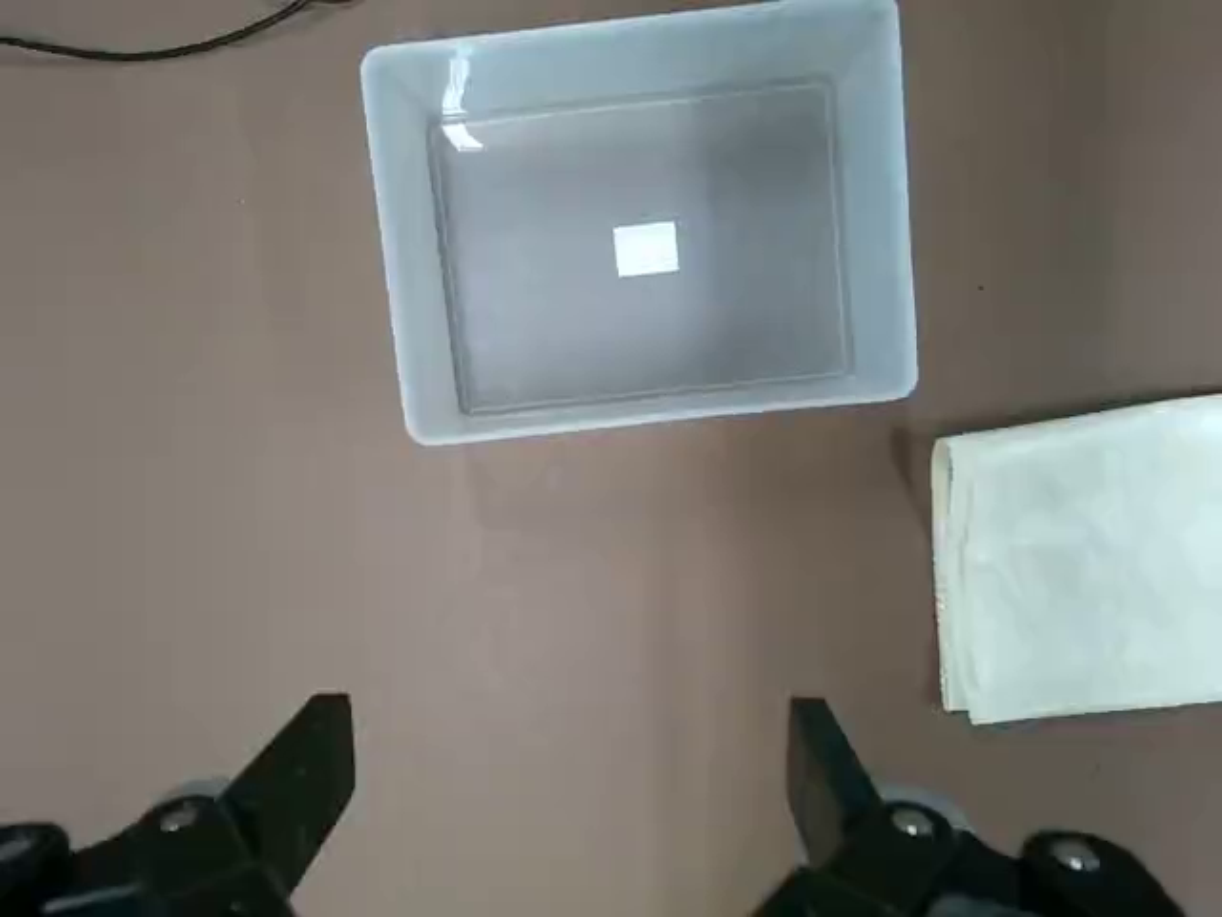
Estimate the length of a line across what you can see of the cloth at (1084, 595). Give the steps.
True size ≈ 23.2 cm
Edges: (1073, 418), (1092, 712)
Size in pixels = √((1092 − 1073)² + (712 − 418)²) = 295 px
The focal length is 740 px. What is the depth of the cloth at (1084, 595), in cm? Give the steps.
Distance = focal length × true size ÷ size in pixels = 740 × 23.2 ÷ 295 = 58.2 cm
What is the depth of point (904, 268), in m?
0.457
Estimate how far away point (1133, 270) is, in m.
0.546
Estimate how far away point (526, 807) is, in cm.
60.9
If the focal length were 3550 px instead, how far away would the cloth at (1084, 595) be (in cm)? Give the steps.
Distance = focal length × true size ÷ size in pixels = 3550 × 23.2 ÷ 295 = 279.2 cm
